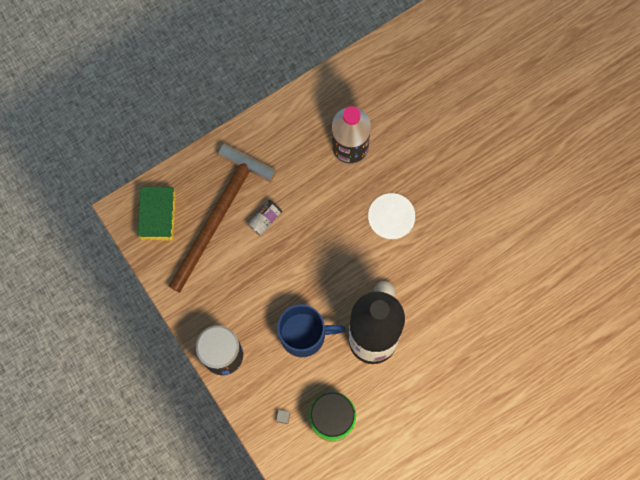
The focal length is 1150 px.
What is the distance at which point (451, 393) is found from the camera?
2048 mm

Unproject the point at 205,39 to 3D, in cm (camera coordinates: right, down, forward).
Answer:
(-29.4, -51.6, 295.2)

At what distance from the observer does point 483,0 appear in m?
2.226

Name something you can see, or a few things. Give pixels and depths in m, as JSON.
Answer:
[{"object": "mug", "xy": [304, 330], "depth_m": 2.074}]

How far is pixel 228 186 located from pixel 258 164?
69 mm

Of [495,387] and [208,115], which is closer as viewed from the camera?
[495,387]

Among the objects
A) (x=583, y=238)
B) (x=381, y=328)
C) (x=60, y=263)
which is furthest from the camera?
(x=60, y=263)

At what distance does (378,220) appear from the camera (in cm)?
212.0

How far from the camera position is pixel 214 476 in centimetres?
269.3

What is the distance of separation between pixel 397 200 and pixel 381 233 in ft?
0.229

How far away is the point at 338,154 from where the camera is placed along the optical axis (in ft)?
6.922

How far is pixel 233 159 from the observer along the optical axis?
6.990 ft

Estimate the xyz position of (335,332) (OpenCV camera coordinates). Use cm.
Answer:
(2.8, 16.5, 204.9)

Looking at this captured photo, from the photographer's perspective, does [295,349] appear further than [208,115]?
No

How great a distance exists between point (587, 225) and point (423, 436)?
49.4 cm

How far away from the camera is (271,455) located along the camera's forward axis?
2.026m

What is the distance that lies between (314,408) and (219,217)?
40.3cm

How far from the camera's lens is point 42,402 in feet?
8.983
